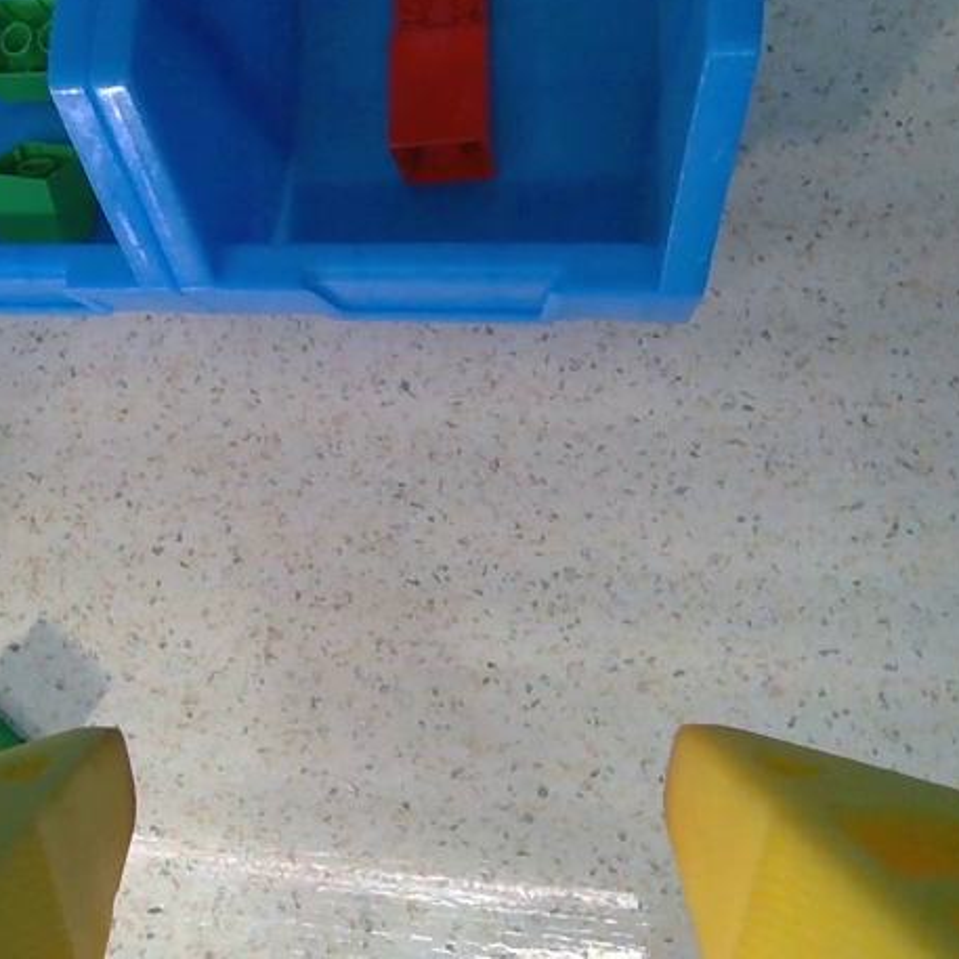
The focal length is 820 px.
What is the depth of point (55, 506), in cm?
31.7
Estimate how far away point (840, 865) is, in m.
0.061
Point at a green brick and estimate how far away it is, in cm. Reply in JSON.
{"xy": [15, 24], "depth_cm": 30.4}
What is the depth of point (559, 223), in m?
0.280
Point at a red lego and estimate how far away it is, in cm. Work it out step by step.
Location: (439, 139)
Opposite edges: (391, 69), (487, 65)
Size in the image = √((487 − 391)² + (69 − 65)²) = 96 px
Actual size ≈ 3.1 cm
Distance = focal length × actual size / size in the image = 820 × 3.1 / 96 = 26.5 cm
